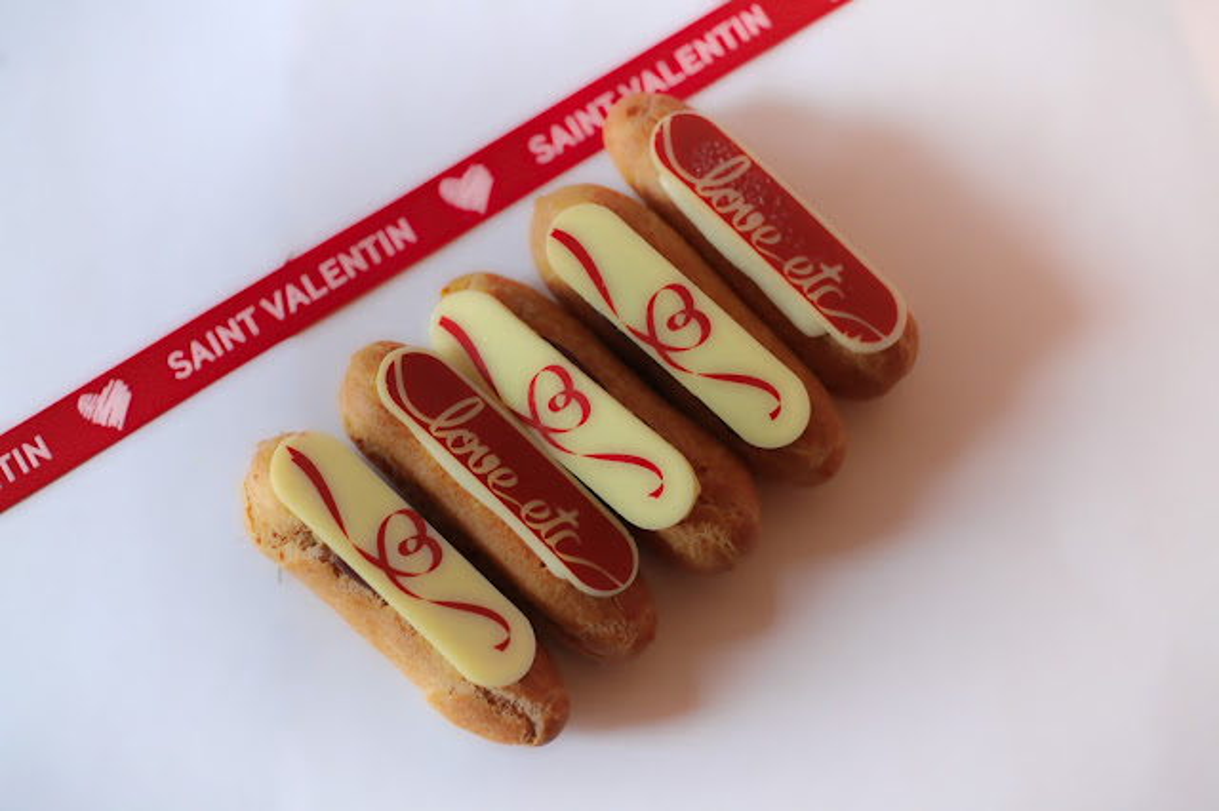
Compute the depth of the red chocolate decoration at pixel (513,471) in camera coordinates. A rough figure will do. 0.44 meters.
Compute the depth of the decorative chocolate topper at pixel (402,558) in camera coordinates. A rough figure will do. 0.44 meters.
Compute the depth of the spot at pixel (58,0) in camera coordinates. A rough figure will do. 0.52 meters.
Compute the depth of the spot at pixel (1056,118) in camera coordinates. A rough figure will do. 0.49 meters.
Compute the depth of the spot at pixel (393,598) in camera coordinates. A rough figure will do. 0.44 meters.
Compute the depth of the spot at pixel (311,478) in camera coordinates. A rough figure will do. 0.44 meters.
